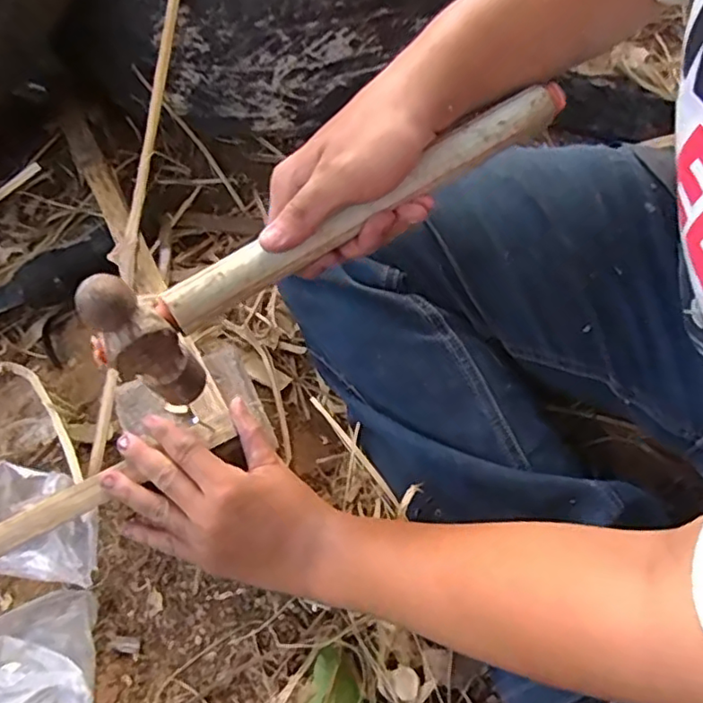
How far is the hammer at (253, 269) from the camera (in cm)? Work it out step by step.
Edges: (80, 319), (559, 112)
Physical span parallel to the image plane ≈ 28.9 cm
Apparent span = √((559 - 80)² + (319 - 112)²) = 522 px
Focal length ≈ 620 px
Distance from the camera = focal length × physical span / apparent span = 620 × 28.9 / 522 = 34.3 cm
